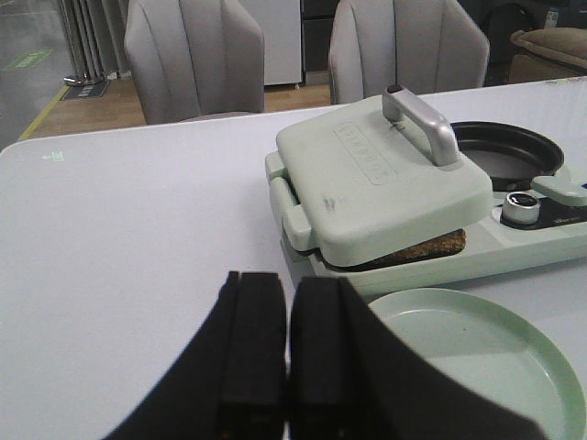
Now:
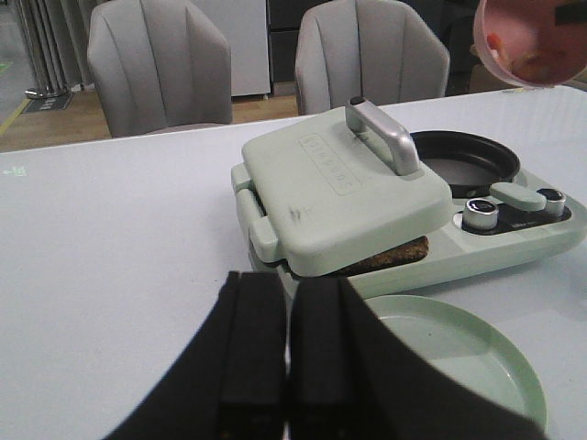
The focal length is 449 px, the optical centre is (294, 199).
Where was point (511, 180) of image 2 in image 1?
[554, 173]
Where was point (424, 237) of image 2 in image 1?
[461, 230]
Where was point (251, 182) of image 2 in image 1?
[285, 171]
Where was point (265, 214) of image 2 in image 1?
[299, 202]
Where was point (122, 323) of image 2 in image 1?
[157, 305]
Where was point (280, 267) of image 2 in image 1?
[313, 255]
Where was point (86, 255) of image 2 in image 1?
[123, 238]
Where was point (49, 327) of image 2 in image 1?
[88, 306]
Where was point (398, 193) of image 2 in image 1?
[436, 185]
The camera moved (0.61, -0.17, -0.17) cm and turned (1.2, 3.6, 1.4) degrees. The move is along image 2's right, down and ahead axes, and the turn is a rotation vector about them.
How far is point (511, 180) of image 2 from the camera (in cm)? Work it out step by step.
Match in image 1: (554, 173)
Lens distortion: small
Without the rotation = (554, 173) rotated by (-1.2, -3.6, -1.4) degrees = (517, 177)
Shift in x = 517 - 511 = 6 px, too small to triangulate
Estimated depth: about 53.2 cm
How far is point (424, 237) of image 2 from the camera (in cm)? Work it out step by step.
Match in image 1: (461, 230)
Lens distortion: small
Without the rotation = (461, 230) rotated by (-1.2, -3.6, -1.4) degrees = (431, 235)
Shift in x = 431 - 424 = 7 px, too small to triangulate
Estimated depth: about 43.1 cm
